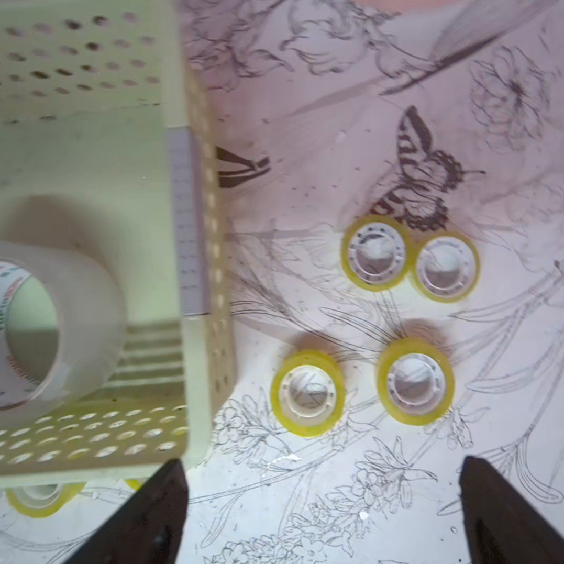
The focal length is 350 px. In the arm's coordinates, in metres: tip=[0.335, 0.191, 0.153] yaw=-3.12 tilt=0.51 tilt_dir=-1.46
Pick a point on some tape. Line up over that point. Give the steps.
Tape: at (414, 367)
Going straight down, the gripper lands at: (338, 375)
Error right in the picture: about 0.051 m
Error up in the picture: about 0.002 m
Picture right, in the arm's axes = (cos(yaw), sin(yaw)) = (cos(-3.12), sin(-3.12)) = (-1.000, -0.022)
Picture up, in the arm's axes = (-sin(yaw), cos(yaw)) = (0.022, -1.000)
Move = error right * picture right + error up * picture up = 0.051 * (-1.000, -0.022) + 0.002 * (0.022, -1.000) = (-0.051, -0.003) m
Goal = tip + move = (0.335, 0.191) + (-0.051, -0.003) = (0.284, 0.188) m
Length of the move = sqrt((-0.051)^2 + (-0.003)^2) = 0.051 m
Lined up before the move (within 0.02 m)? 0.051 >= 0.02, so no
